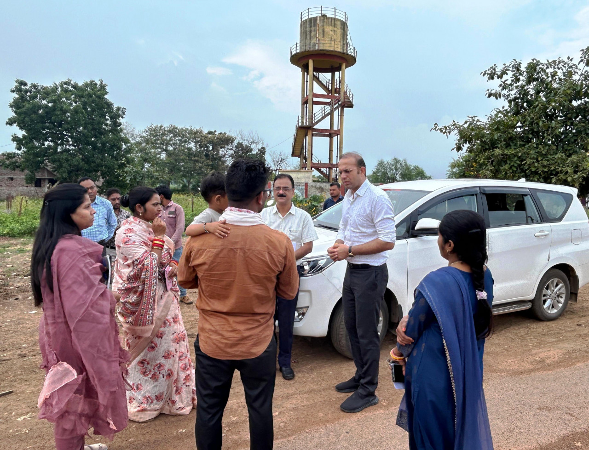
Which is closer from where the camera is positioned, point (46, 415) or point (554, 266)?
point (46, 415)

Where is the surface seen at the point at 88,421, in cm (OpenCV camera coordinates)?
(-122, 116, 243)

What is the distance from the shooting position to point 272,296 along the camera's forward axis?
2242 millimetres

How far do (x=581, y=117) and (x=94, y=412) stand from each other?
9925 millimetres

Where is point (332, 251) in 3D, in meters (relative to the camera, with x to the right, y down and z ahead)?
(0.31, 0.22, 3.33)

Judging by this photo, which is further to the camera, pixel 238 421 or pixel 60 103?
pixel 60 103

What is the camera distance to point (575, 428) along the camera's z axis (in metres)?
3.14

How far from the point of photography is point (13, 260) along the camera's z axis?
9.27m

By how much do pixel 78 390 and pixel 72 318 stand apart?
472 millimetres

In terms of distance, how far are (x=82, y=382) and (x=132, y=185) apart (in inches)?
704

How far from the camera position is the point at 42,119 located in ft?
101

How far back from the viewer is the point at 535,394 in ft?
12.0

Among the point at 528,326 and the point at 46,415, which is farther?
the point at 528,326

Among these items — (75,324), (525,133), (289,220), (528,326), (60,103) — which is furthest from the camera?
(60,103)

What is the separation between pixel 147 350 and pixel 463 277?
243cm

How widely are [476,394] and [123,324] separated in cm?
244

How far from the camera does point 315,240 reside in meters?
4.15

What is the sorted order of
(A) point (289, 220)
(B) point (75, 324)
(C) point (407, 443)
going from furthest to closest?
(A) point (289, 220) → (C) point (407, 443) → (B) point (75, 324)

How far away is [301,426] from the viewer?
319 centimetres

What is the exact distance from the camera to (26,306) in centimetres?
627

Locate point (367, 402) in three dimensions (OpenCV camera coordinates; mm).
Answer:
(619, 1499, 3455)

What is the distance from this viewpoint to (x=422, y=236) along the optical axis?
4562mm

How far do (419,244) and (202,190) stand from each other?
2591 mm
